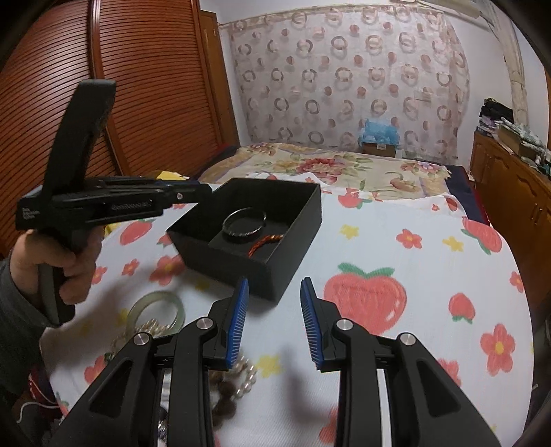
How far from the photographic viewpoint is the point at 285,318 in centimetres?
17.3

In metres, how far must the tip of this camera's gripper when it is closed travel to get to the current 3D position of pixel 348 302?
0.083

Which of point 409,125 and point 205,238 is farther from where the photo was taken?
point 409,125

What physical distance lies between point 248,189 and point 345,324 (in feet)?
0.772

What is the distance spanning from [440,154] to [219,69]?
7.424 ft

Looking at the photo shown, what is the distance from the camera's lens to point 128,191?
0.111m

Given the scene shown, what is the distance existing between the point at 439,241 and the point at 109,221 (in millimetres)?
323

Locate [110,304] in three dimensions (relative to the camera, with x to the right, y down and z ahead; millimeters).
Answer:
(-215, 95, 203)

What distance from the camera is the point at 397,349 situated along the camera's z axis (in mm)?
61

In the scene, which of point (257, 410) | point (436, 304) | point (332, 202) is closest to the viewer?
point (257, 410)

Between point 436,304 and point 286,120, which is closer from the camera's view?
point 436,304

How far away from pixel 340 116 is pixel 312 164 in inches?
38.54

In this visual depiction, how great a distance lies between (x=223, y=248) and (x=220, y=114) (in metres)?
1.298

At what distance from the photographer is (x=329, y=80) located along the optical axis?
1533mm

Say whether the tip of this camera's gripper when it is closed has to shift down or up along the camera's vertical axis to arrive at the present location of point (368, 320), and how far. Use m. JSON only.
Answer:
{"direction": "down", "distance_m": 0.039}

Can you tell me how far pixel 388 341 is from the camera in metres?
0.068

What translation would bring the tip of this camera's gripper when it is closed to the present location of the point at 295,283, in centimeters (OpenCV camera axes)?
(1.9, 1.3, 7.3)

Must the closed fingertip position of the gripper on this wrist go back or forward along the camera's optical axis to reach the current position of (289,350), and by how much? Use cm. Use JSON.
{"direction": "forward", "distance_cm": 2.0}

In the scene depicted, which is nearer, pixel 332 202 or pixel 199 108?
pixel 332 202

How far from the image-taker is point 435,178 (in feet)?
2.891

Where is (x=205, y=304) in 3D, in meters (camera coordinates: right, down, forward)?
(-0.069, 0.073, 0.195)

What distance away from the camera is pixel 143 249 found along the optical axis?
0.937 feet

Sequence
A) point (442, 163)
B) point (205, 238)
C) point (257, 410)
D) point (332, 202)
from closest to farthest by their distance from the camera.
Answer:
point (257, 410), point (205, 238), point (332, 202), point (442, 163)

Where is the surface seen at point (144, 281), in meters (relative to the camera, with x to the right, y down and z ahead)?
(-0.168, 0.063, 0.231)

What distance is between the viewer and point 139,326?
17.7cm

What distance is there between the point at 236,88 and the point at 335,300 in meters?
2.411

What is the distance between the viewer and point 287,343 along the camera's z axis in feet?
0.507
